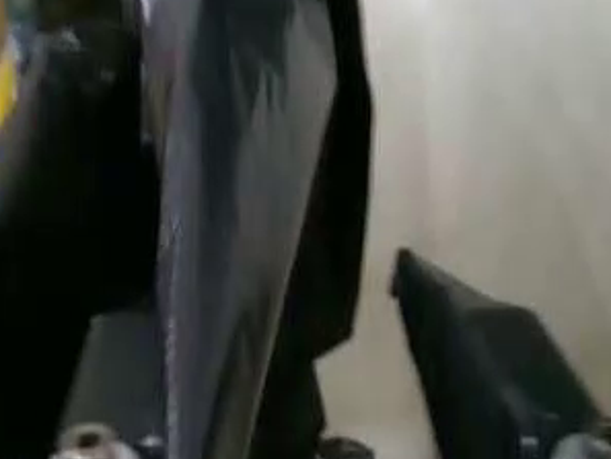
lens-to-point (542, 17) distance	218 millimeters
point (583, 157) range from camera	234 millimeters
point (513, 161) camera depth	244 millimeters
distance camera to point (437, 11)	227 millimeters
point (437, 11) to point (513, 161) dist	49 millimeters
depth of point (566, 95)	227 millimeters
